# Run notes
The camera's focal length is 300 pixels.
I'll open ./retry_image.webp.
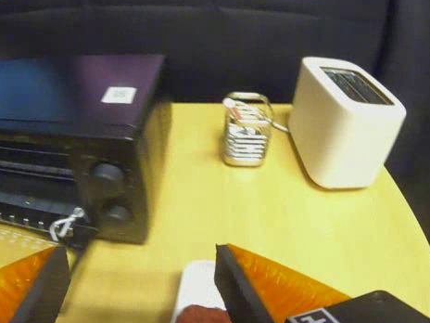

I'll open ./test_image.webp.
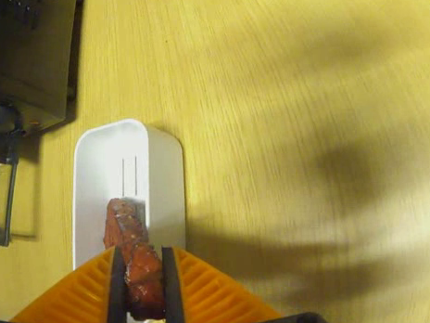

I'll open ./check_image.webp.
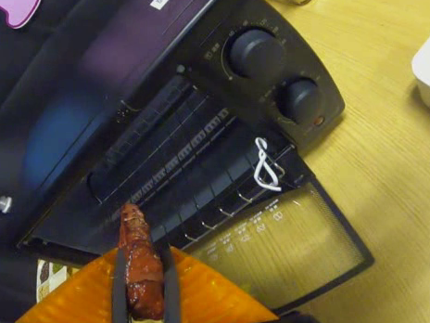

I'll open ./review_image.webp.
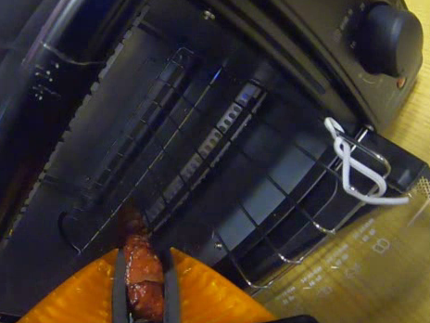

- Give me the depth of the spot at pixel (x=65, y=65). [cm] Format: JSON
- {"result_cm": 6.2}
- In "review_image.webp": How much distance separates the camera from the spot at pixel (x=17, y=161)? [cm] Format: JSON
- {"result_cm": 7.1}
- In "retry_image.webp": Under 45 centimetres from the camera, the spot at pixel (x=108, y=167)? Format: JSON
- {"result": true}
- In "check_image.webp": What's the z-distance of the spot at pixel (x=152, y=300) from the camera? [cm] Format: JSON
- {"result_cm": 9.8}
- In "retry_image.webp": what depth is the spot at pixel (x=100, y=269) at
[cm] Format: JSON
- {"result_cm": 32.5}
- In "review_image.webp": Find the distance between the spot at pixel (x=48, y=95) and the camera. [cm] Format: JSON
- {"result_cm": 6.5}
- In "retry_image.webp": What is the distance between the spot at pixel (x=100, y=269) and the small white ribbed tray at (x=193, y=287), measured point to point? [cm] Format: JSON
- {"result_cm": 12.6}
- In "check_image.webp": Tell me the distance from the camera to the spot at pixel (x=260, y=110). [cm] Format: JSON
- {"result_cm": 21.6}
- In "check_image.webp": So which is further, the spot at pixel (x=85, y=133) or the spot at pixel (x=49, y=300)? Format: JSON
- {"result": "spot at pixel (x=85, y=133)"}
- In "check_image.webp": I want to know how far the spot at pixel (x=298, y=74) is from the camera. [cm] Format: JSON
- {"result_cm": 20.6}
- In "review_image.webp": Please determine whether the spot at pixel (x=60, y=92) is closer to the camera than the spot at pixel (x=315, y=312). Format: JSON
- {"result": true}
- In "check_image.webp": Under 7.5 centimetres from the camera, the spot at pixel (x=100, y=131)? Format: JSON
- {"result": false}
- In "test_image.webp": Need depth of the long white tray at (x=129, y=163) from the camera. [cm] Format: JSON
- {"result_cm": 23.2}
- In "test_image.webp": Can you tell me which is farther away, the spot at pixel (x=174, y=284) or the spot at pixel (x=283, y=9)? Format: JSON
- {"result": "spot at pixel (x=283, y=9)"}
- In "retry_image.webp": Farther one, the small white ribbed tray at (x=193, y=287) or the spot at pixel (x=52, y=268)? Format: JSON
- {"result": "small white ribbed tray at (x=193, y=287)"}
